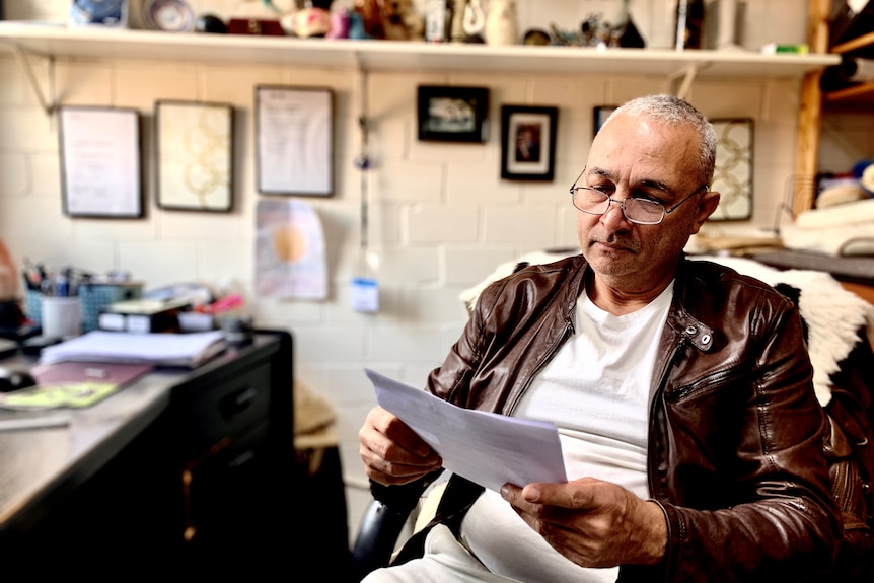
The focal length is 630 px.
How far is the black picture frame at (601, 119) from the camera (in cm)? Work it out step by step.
Endpoints: (616, 105), (592, 135)
Real span ≈ 12.6 cm
Span in the image = √((616 - 592)² + (135 - 105)²) = 38 px
Depth = focal length × real span / span in the image = 630 × 12.6 / 38 = 208.9 cm
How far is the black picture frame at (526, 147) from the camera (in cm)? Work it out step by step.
Endpoints: (529, 105), (529, 181)
Real span ≈ 24.9 cm
Span in the image = 181 - 105 = 76 px
Depth = focal length × real span / span in the image = 630 × 24.9 / 76 = 206.4 cm
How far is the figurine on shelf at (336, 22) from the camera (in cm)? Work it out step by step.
Endpoints: (342, 9), (342, 39)
Real span ≈ 8.6 cm
Span in the image = 39 - 9 = 30 px
Depth = focal length × real span / span in the image = 630 × 8.6 / 30 = 180.6 cm
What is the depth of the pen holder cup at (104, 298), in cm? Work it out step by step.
Endpoints: (78, 294), (141, 294)
Real span ≈ 17.9 cm
Span in the image = 141 - 78 = 63 px
Depth = focal length × real span / span in the image = 630 × 17.9 / 63 = 179.0 cm
